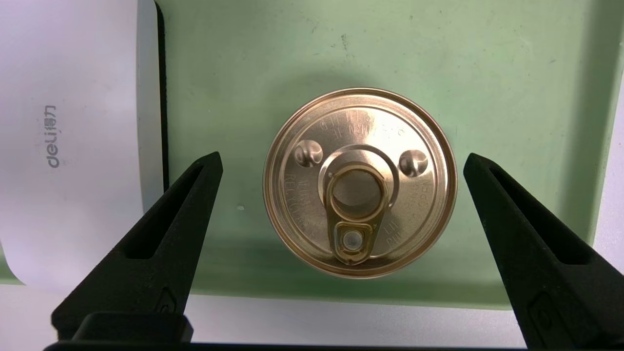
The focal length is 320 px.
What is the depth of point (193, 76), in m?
0.142
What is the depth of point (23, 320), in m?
0.163
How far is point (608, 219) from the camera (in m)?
0.145
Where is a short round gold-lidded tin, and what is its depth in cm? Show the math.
Location: (360, 171)
Endpoints: (275, 228), (444, 136)
Apparent span = sqrt((444 - 275)^2 + (228 - 136)^2) = 192 px
True span: about 6.7 cm
Distance = focal length * true span / apparent span = 320 * 6.7 / 192 = 11.2 cm
